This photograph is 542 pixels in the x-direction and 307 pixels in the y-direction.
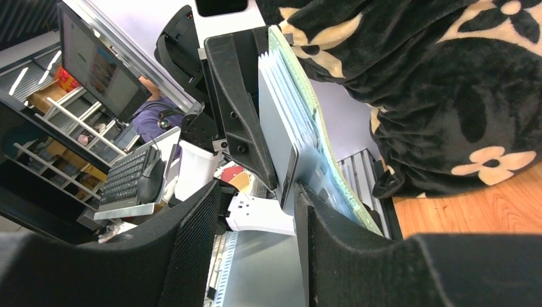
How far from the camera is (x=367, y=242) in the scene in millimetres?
70

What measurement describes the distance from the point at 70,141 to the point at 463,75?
454.0 cm

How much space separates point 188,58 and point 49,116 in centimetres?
438.4

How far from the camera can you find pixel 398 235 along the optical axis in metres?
0.539

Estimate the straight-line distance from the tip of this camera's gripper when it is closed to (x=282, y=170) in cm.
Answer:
1.8

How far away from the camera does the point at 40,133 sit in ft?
12.501

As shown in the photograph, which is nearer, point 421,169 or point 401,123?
point 401,123

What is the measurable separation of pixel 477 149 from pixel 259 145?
42.3 cm

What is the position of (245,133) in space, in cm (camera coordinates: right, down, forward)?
(-1.8, -1.4, 21.2)

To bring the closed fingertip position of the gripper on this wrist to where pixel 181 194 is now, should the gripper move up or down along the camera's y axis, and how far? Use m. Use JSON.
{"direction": "down", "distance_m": 0.054}

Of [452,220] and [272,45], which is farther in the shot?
[452,220]

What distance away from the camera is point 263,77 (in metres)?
0.140

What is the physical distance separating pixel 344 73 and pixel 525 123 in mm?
267

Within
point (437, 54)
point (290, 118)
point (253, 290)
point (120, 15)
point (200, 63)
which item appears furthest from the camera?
point (253, 290)

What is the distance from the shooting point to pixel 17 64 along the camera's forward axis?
3636mm

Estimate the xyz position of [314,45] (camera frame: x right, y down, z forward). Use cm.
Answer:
(7.1, -16.5, 42.6)

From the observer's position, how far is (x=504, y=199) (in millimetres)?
454

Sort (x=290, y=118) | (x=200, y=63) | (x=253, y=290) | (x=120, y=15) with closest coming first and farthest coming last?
(x=290, y=118)
(x=200, y=63)
(x=120, y=15)
(x=253, y=290)

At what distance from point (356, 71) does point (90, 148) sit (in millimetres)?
4354

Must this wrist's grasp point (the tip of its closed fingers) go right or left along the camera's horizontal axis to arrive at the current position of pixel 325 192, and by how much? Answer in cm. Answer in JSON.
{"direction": "right", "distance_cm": 3.2}

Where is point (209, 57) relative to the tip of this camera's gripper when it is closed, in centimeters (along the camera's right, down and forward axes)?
(-3.8, -9.0, 5.5)

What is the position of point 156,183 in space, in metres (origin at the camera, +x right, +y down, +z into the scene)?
(-0.228, 0.064, 0.558)

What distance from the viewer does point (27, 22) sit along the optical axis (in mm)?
3590

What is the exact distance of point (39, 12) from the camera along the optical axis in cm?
365.8

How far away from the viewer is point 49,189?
3919 millimetres

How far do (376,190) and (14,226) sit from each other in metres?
4.393

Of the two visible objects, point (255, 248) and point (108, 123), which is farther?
point (108, 123)
